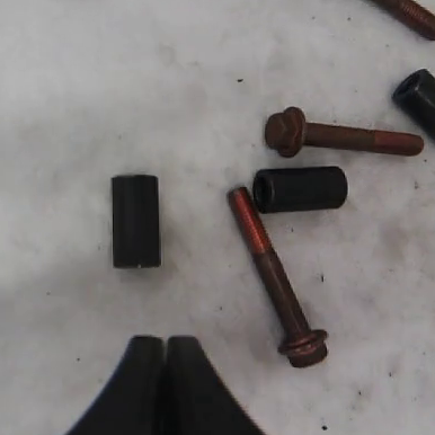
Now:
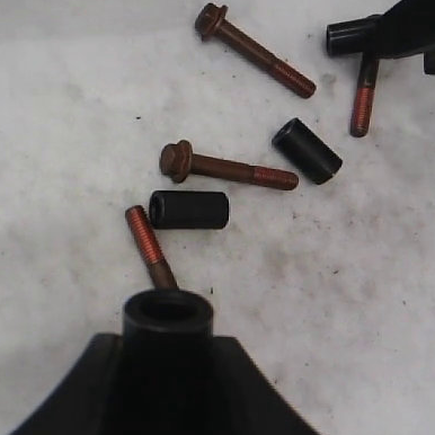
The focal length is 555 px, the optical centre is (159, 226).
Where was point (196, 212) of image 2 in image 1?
[310, 194]
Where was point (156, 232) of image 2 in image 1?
[262, 218]
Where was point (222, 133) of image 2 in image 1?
[335, 91]
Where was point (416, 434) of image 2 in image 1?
out of view
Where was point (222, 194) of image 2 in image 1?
[338, 169]
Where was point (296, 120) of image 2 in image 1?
[424, 71]
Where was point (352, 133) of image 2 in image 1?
out of view
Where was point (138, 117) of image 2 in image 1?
[239, 80]
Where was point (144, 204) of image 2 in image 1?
[248, 184]
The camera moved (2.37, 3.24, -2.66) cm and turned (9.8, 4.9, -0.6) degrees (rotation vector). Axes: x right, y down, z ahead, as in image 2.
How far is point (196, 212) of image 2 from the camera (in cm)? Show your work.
In image 1: (310, 194)
Lens distortion: small
Without the rotation = (310, 194) rotated by (-9.8, -4.9, 0.6) degrees = (260, 290)
Parallax in y = 290 − 212 = 78 px
Pixels from centre = 290 − 226 = 64 px
Depth = (focal length × move down − pixels from centre × move ahead) / parallax = (555 × 3.24 − 64 × (-2.66)) / 78 = (1798.2 − (-170.24)) / 78 = 1968.44 / 78 = 25.2 cm
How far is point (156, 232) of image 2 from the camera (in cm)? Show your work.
In image 1: (262, 218)
Lens distortion: small
Without the rotation = (262, 218) rotated by (-9.8, -4.9, 0.6) degrees = (214, 314)
Parallax in y = 314 − 232 = 82 px
Pixels from centre = 314 − 226 = 88 px
Depth = (focal length × move down − pixels from centre × move ahead) / parallax = (555 × 3.24 − 88 × (-2.66)) / 82 = (1798.2 − (-234.08)) / 82 = 2032.28 / 82 = 24.8 cm
